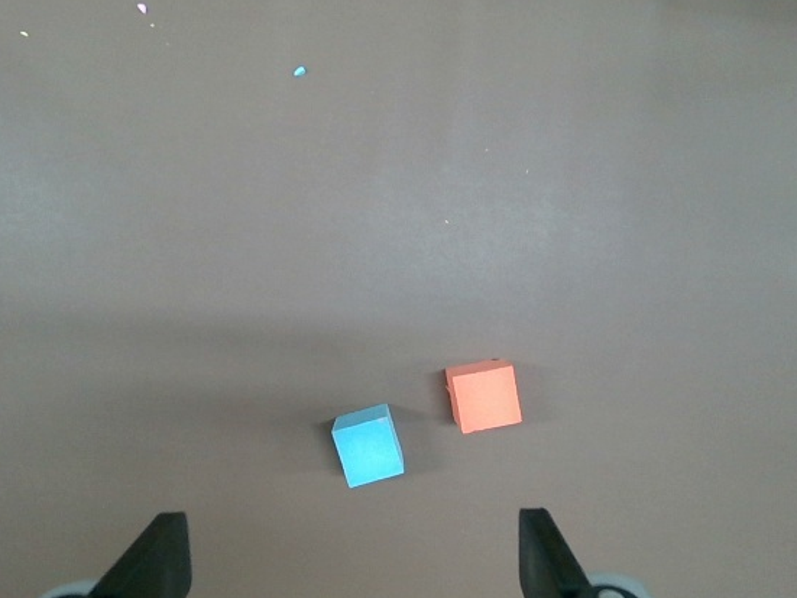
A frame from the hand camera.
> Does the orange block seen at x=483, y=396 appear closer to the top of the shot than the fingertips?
Yes.
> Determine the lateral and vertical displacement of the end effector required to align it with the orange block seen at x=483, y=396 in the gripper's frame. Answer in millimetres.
Move 105 millimetres to the right and 68 millimetres down.
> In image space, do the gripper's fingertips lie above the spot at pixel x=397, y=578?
Yes.
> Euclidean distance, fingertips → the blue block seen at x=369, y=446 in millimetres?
That's about 406 millimetres.
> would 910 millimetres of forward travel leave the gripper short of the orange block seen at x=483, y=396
No
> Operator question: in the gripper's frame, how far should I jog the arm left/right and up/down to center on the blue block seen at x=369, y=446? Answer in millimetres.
Aligning the claw with the blue block seen at x=369, y=446 in gripper coordinates takes 9 millimetres to the left and 119 millimetres down.
